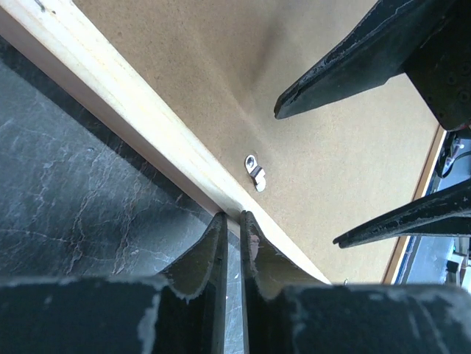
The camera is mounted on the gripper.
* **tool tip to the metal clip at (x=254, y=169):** 3 cm
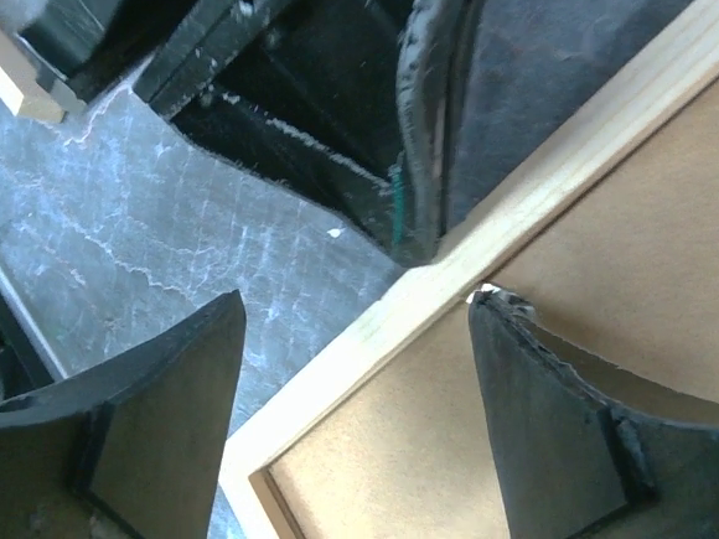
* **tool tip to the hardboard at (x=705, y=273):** 9 cm
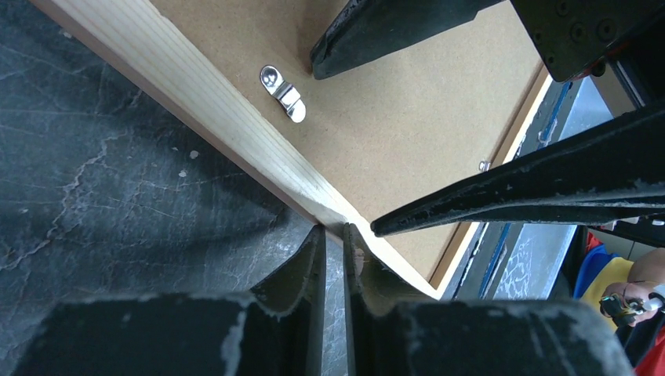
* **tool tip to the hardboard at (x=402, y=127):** 7 cm
